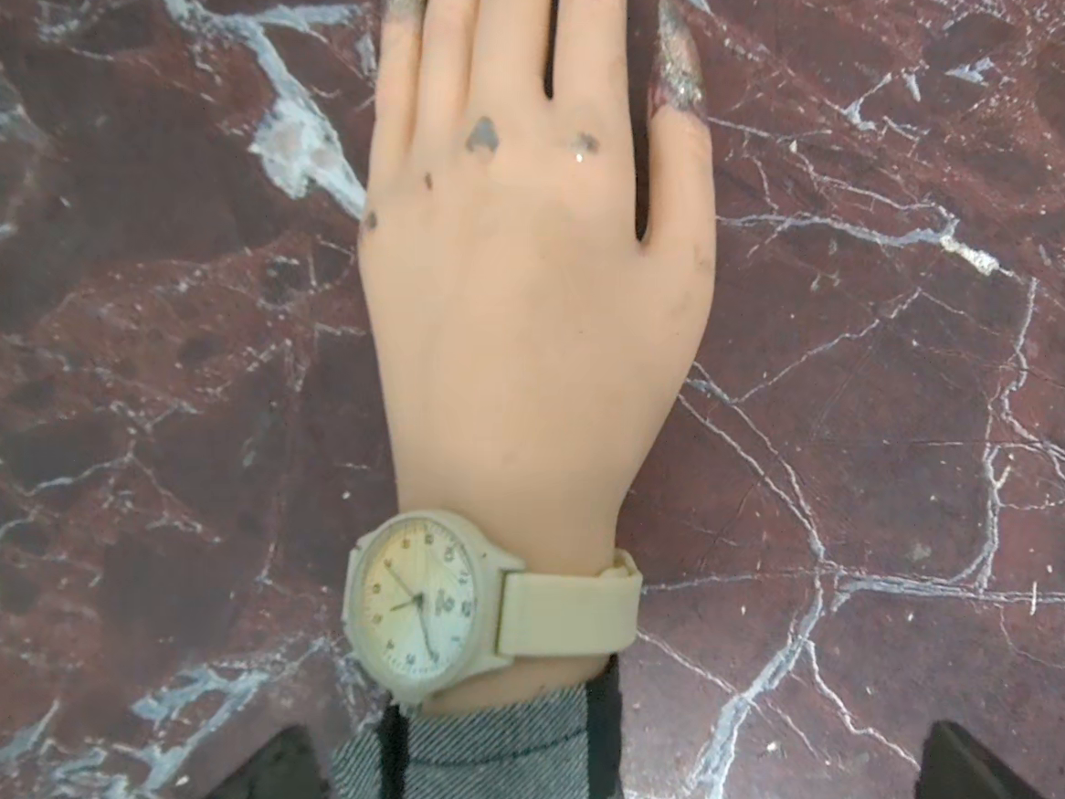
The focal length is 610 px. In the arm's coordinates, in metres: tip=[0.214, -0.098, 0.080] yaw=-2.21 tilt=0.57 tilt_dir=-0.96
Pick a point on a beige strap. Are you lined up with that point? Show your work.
Beige strap: at (561, 615)
Going straight down, the gripper lands at: (586, 683)
Error right in the picture: about -0.005 m
Error up in the picture: about 0.014 m
Picture right, in the arm's axes = (cos(yaw), sin(yaw)) = (cos(-2.21), sin(-2.21)) = (-0.597, -0.803)
Picture up, in the arm's axes = (-sin(yaw), cos(yaw)) = (0.803, -0.597)
Move = error right * picture right + error up * picture up = -0.005 * (-0.597, -0.803) + 0.014 * (0.803, -0.597) = (0.014, -0.004) m
Goal = tip + move = (0.214, -0.098) + (0.014, -0.004) = (0.228, -0.102) m
Distance to move = sqrt(0.014^2 + (-0.004)^2) = 0.015 m
Lined up (within 0.02 m)? 0.015 < 0.02, so yes
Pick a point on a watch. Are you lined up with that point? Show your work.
Watch: at (451, 607)
Going straight down, the gripper lands at: (586, 683)
Error right in the picture: about -0.026 m
Error up in the picture: about 0.017 m
Picture right, in the arm's axes = (cos(yaw), sin(yaw)) = (cos(-2.21), sin(-2.21)) = (-0.597, -0.803)
Picture up, in the arm's axes = (-sin(yaw), cos(yaw)) = (0.803, -0.597)
Move = error right * picture right + error up * picture up = -0.026 * (-0.597, -0.803) + 0.017 * (0.803, -0.597) = (0.029, 0.011) m
Goal = tip + move = (0.214, -0.098) + (0.029, 0.011) = (0.243, -0.087) m
Distance to move = sqrt(0.029^2 + 0.011^2) = 0.031 m
Lined up (within 0.02 m)? 0.031 >= 0.02, so no
